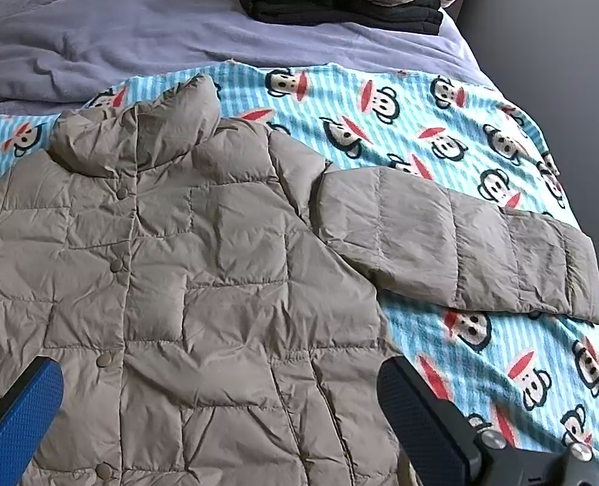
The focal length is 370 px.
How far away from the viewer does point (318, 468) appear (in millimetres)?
325

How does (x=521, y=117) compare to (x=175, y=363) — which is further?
(x=521, y=117)

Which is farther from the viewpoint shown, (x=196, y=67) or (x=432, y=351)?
(x=196, y=67)

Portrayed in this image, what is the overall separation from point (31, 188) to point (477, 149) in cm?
75.2

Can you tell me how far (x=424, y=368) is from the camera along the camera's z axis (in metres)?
0.421

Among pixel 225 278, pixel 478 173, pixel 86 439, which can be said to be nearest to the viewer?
pixel 86 439

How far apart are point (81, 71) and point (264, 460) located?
0.740 m

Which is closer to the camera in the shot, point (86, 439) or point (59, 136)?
point (86, 439)

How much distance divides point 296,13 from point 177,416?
805mm

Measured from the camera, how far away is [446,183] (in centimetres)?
57.5

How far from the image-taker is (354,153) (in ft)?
1.891

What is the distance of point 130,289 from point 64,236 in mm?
118

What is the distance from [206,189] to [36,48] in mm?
654

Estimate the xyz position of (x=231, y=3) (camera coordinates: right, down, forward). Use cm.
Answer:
(-13.7, -59.2, 77.2)

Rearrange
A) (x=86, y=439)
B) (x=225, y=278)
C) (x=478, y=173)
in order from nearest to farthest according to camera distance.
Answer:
(x=86, y=439) → (x=225, y=278) → (x=478, y=173)

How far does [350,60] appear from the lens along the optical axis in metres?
0.703

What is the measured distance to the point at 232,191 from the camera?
1.527 ft

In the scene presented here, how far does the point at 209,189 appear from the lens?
0.461 meters

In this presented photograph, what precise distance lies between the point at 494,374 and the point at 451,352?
7.4 cm

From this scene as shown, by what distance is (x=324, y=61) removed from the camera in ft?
2.241

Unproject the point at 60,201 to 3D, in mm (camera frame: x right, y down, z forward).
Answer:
(-309, -58, 412)

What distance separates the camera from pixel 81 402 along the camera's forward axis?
0.300 m

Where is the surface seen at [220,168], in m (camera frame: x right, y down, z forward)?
(-0.102, -0.099, 0.478)
